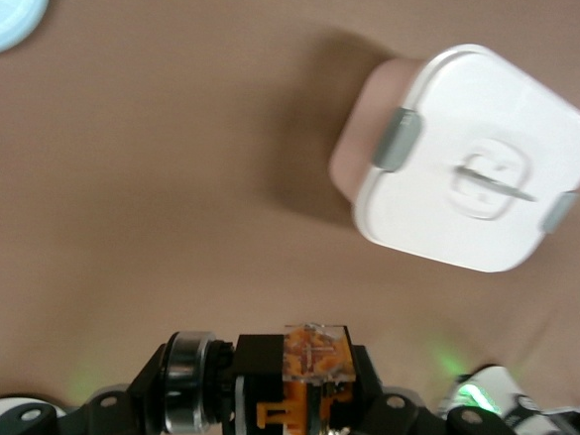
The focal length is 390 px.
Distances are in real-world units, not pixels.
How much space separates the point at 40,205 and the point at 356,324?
56.4cm

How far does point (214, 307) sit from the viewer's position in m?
0.615

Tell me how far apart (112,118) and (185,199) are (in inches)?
5.28

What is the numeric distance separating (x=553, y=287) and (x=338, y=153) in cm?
74.1

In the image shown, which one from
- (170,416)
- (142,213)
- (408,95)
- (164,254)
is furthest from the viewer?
(164,254)

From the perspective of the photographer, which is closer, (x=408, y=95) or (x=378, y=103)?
(x=408, y=95)

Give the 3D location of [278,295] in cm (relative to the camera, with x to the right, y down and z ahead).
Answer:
(-2.0, 13.3, 64.7)

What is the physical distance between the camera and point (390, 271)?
0.711 meters

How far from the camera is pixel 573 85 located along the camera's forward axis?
65.9 centimetres

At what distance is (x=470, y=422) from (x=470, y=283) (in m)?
0.790

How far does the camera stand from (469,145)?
17.35 inches

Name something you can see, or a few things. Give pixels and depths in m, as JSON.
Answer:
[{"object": "orange switch", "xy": [308, 387], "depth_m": 0.116}]

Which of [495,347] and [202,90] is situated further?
[495,347]

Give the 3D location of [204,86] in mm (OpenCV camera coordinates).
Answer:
(-103, -157, 464)

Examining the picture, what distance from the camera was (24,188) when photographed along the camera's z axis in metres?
0.446

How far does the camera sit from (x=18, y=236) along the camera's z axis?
46.7 cm

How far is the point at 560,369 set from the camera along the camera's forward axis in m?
1.144

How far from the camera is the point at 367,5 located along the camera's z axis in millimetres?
486
